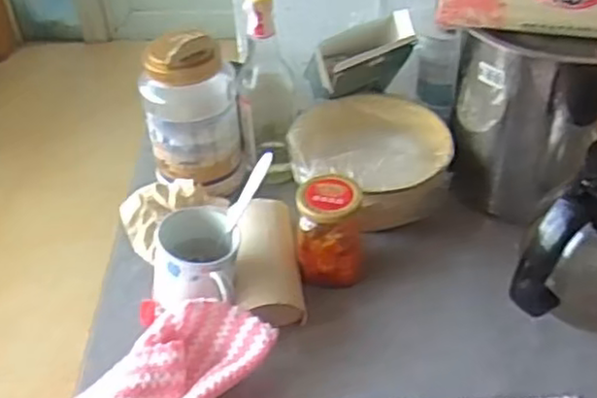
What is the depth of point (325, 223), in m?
0.670
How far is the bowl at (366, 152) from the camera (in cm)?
77.0
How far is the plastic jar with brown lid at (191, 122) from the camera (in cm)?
77.6
